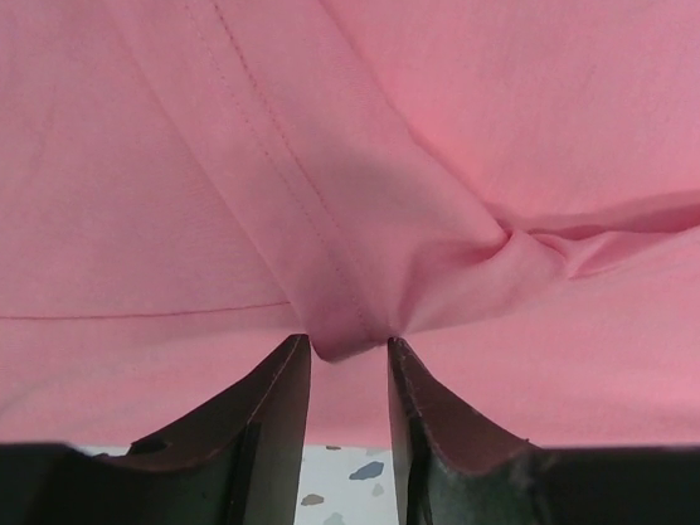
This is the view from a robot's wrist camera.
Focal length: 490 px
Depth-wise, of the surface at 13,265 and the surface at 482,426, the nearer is the surface at 482,426.
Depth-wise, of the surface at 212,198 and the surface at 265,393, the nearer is the surface at 265,393.
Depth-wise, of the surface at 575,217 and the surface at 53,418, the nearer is the surface at 575,217.
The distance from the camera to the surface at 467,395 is 185 mm.
